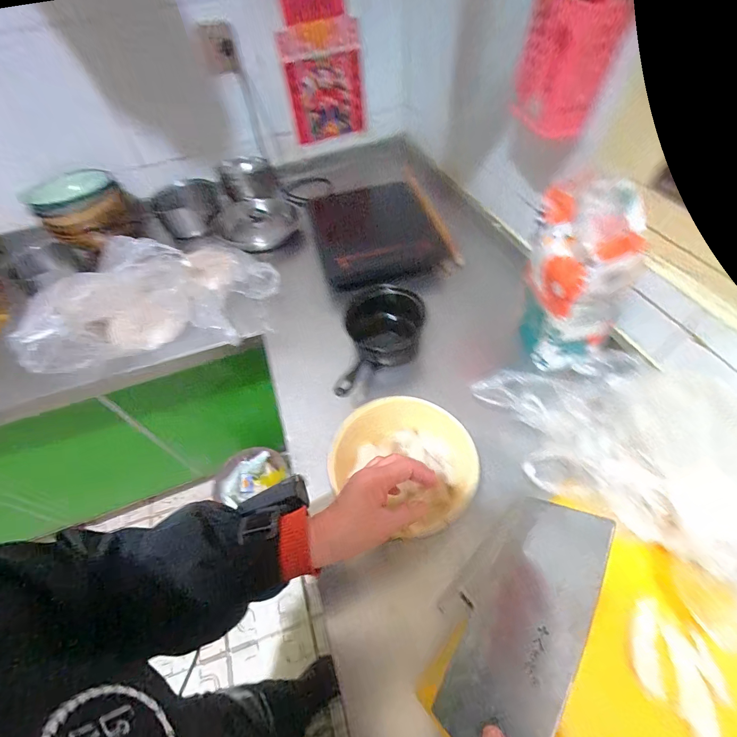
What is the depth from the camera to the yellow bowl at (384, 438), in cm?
48.2
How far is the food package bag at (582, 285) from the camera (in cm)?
52.8
